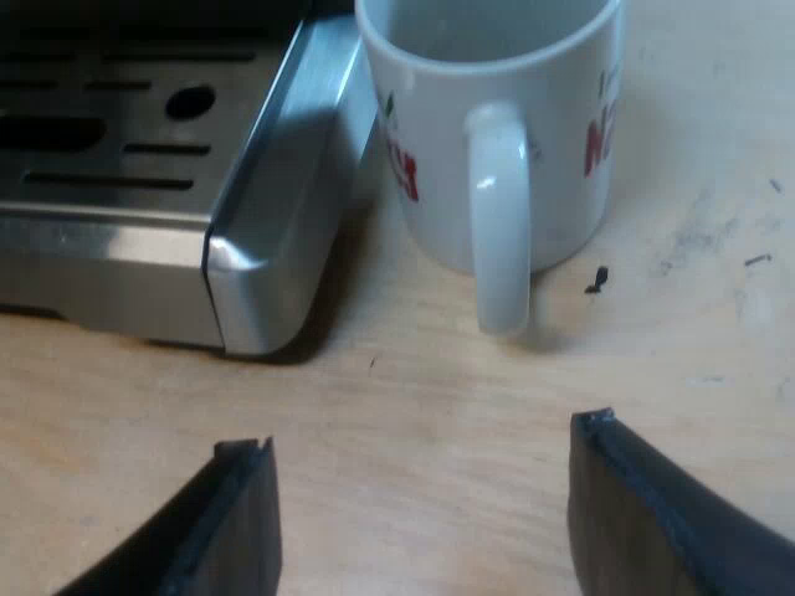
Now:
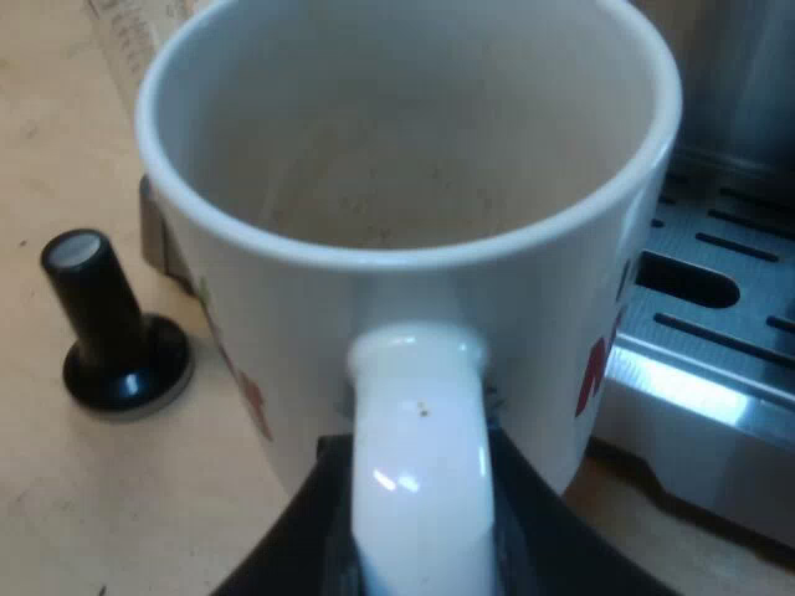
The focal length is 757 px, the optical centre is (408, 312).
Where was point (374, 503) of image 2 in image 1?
moved
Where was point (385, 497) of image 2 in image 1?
moved
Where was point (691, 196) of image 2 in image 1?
[84, 47]
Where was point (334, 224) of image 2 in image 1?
out of view
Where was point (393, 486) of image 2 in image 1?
moved
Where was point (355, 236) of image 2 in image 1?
out of view
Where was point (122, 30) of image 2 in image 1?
out of view
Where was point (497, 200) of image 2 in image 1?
out of view
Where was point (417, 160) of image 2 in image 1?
out of view
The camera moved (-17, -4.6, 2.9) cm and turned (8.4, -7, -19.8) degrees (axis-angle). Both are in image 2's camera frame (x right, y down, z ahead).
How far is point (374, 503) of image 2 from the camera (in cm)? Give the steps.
Match in image 1: it moved, so can't triangulate
Estimated depth ≈ 8.4 cm
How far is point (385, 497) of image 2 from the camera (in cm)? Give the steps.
Match in image 1: it moved, so can't triangulate
Estimated depth ≈ 8.4 cm
